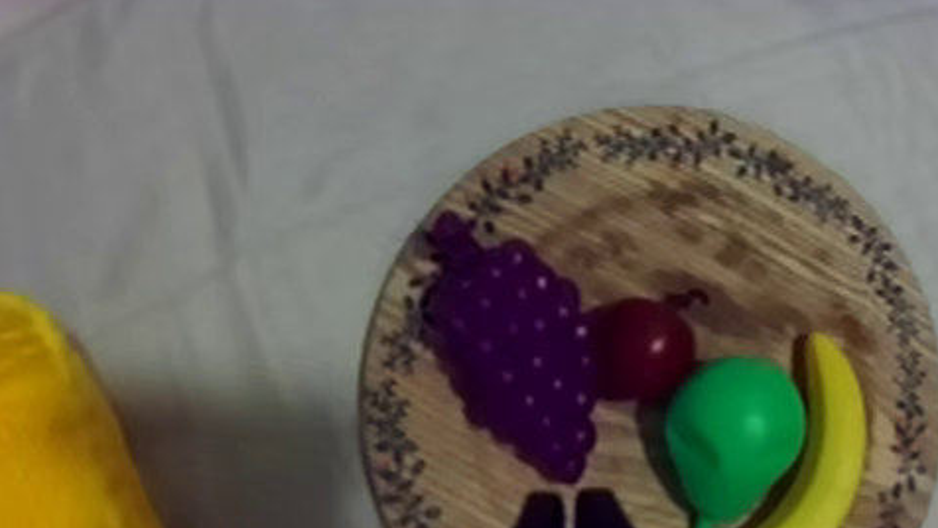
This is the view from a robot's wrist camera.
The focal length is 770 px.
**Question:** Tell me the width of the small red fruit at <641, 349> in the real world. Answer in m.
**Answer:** 0.05m

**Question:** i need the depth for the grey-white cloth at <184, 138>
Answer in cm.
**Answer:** 38cm

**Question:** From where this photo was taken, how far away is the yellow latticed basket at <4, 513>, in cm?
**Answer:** 34cm

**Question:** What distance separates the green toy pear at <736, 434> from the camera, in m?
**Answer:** 0.34m

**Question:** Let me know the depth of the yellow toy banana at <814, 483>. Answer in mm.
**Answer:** 370mm

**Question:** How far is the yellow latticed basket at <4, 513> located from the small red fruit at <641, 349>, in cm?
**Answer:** 36cm

